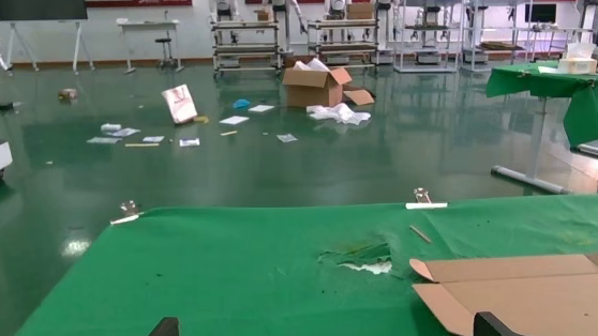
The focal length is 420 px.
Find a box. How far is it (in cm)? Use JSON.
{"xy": [309, 88], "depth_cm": 456.5}
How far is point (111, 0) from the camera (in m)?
6.76
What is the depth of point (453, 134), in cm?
376.5
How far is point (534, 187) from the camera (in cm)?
269.8
